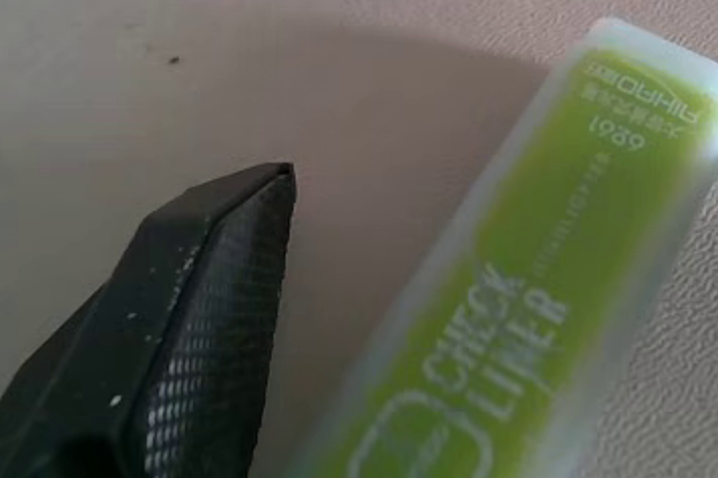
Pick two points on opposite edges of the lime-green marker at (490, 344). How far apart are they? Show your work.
Actual span ≈ 2.4 cm
Edges: (398, 297), (604, 403)
Apparent span = √((604 - 398)² + (403 - 297)²) = 232 px
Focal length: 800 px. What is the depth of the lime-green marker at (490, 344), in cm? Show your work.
Distance from the camera = focal length × actual span / apparent span = 800 × 2.4 / 232 = 8.3 cm
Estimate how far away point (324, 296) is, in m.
0.101
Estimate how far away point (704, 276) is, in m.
0.107
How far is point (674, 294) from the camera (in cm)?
10.5
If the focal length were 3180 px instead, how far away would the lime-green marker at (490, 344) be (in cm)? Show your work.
Distance from the camera = focal length × actual span / apparent span = 3180 × 2.4 / 232 = 32.9 cm
